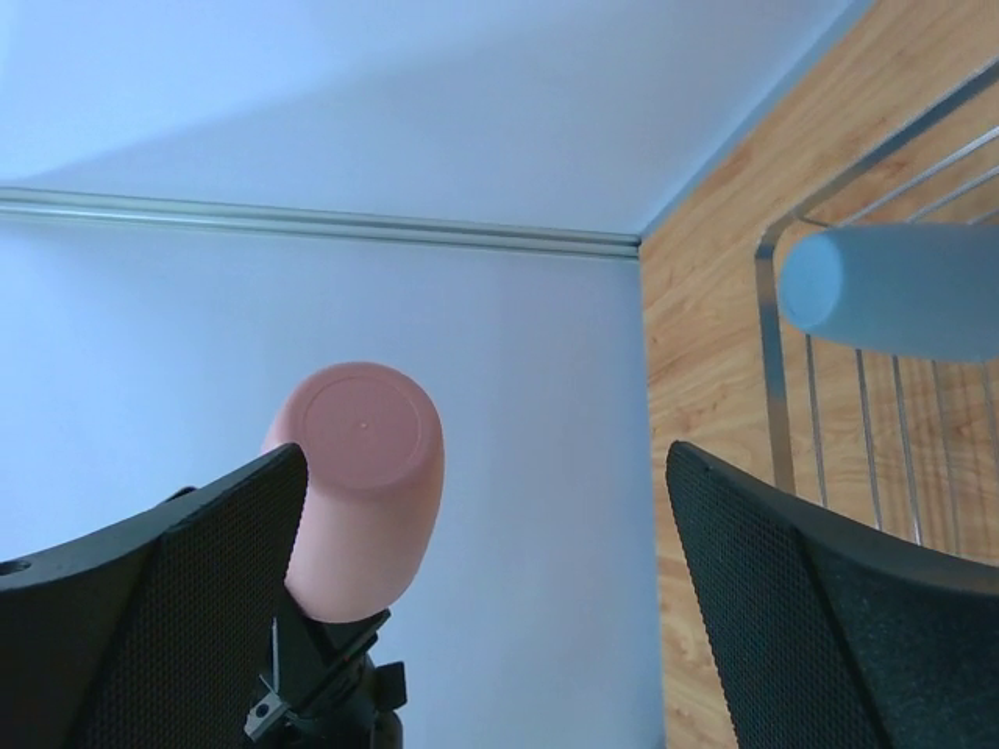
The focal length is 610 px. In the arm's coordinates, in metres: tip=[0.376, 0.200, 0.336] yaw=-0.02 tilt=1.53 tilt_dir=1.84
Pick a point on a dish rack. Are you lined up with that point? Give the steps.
Dish rack: at (882, 437)
Spot straight below the gripper: right of the picture
Offset right in the picture ≈ -0.223 m
Offset up in the picture ≈ 0.090 m
Picture right, in the arm's axes = (cos(yaw), sin(yaw)) = (cos(-0.02), sin(-0.02)) = (1.000, -0.020)
Picture up, in the arm's axes = (-sin(yaw), cos(yaw)) = (0.020, 1.000)
Move = offset right * picture right + offset up * picture up = -0.223 * (1.000, -0.020) + 0.090 * (0.020, 1.000) = (-0.221, 0.094) m
New position = tip + move = (0.376, 0.200) + (-0.221, 0.094) = (0.155, 0.294) m
Distance to move = sqrt((-0.221)^2 + 0.094^2) = 0.240 m
Lined up (within 0.02 m)? 0.240 >= 0.02, so no
